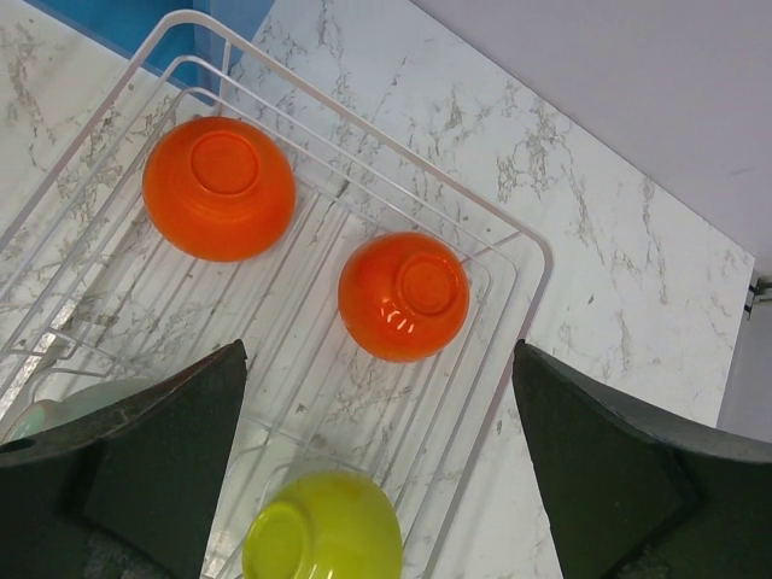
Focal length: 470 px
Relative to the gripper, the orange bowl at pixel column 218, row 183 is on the left.
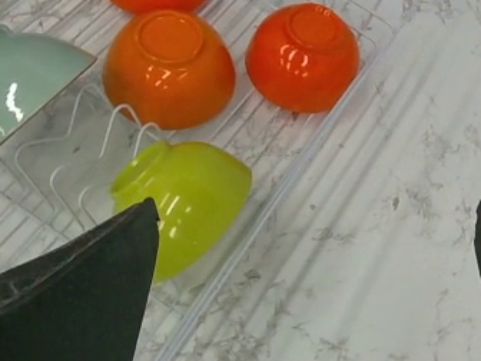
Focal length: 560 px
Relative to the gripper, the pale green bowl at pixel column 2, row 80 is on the left.
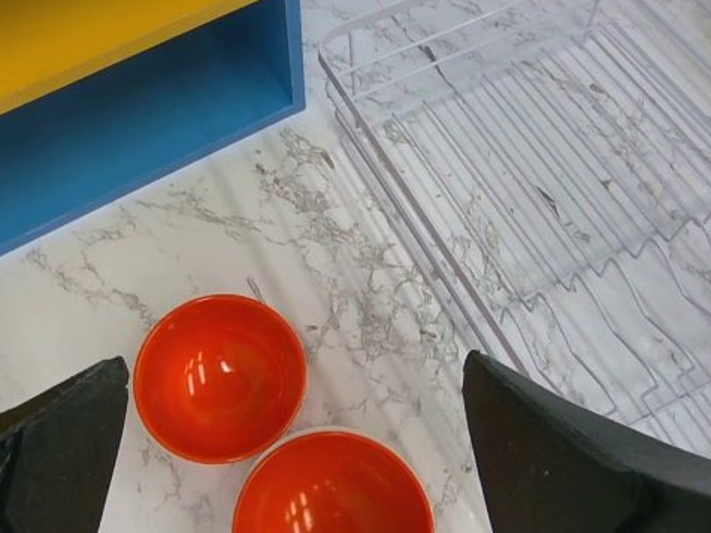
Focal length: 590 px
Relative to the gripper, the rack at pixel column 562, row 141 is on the right.
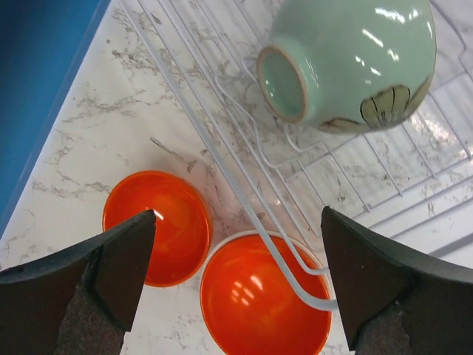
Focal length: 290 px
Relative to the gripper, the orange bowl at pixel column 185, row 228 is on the left.
